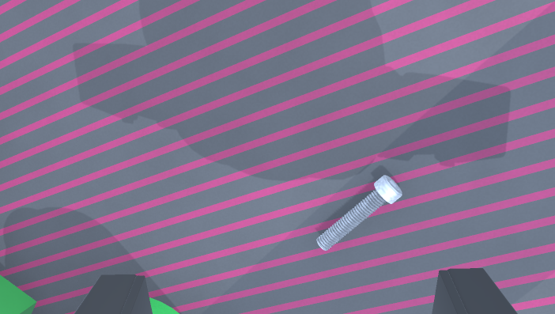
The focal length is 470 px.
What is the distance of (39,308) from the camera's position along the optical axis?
22.5cm

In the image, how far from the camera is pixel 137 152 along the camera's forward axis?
19.2 cm

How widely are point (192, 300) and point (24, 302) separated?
83mm

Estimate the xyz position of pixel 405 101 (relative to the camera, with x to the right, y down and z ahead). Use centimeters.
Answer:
(4.3, -1.9, 15.9)

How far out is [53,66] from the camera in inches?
7.58

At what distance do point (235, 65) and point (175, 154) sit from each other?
0.143 ft

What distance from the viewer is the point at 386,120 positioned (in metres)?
0.162

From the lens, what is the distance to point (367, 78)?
6.33 inches

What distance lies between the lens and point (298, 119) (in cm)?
17.1

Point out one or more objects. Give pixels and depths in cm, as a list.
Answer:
- bolt (360,211): 16.5 cm

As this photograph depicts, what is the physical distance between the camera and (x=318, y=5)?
160 millimetres

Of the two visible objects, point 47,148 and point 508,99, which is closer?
point 508,99

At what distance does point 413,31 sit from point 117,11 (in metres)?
0.109

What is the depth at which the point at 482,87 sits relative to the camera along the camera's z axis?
0.498ft

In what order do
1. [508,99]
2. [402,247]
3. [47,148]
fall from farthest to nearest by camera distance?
[47,148], [402,247], [508,99]

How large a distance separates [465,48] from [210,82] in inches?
3.49

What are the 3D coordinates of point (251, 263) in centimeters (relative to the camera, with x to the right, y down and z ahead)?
(-1.1, 4.3, 18.9)

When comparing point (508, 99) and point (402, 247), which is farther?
point (402, 247)
